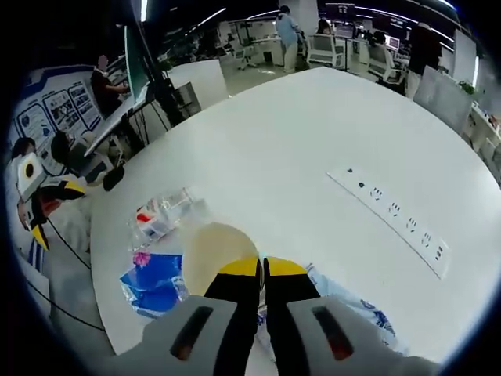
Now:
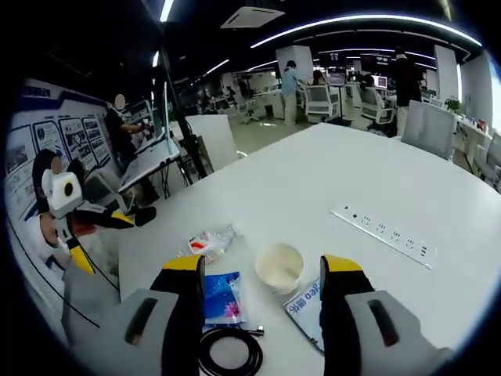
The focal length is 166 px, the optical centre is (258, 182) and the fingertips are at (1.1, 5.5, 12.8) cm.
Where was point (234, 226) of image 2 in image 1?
[189, 190]
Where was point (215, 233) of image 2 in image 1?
[164, 201]
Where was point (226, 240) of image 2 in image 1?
[177, 209]
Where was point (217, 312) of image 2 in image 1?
[161, 301]
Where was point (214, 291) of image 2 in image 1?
[163, 275]
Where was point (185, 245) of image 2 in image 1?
[134, 217]
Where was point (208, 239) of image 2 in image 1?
[155, 209]
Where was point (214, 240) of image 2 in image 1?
[162, 211]
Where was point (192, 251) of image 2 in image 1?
[138, 226]
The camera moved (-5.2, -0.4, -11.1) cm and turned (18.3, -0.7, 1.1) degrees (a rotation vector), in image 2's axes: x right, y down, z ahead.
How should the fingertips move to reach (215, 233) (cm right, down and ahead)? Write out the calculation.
Same point in image 1: (164, 201)
Lens distortion: too large to triangulate
Depth by eye ≈ 31.5 cm
Right of the camera ≈ -8.7 cm
Down from the camera ≈ 10.3 cm
From the fingertips = (right, down, depth) - fingertips = (-8.7, 10.3, 31.5) - (1.1, 5.5, 12.8) = (-9.8, 4.8, 18.7) cm
If I closed now, would that point be between the fingertips? no
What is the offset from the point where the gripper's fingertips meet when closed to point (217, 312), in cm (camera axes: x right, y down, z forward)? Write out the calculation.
Same point in image 1: (161, 301)
Lens distortion: too large to triangulate
Depth by eye ≈ 20.7 cm
Right of the camera ≈ -7.0 cm
Down from the camera ≈ 21.8 cm
From the fingertips = (right, down, depth) - fingertips = (-7.0, 21.8, 20.7) - (1.1, 5.5, 12.8) = (-8.1, 16.3, 7.9) cm
If I closed now, would that point be between the fingertips? no
